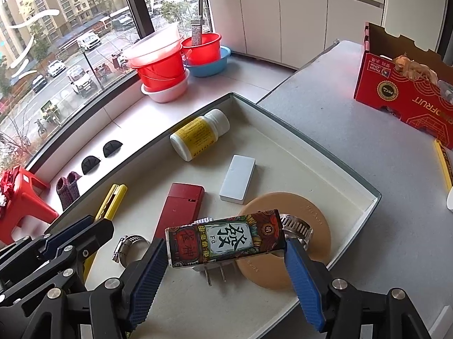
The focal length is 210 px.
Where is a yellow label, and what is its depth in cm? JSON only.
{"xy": [196, 134], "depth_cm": 21.5}
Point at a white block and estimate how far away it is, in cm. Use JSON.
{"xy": [238, 176], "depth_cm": 20.5}
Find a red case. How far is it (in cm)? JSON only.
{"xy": [182, 203], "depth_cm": 19.6}
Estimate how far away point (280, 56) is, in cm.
116.8
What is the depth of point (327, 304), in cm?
6.5
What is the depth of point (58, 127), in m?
1.05
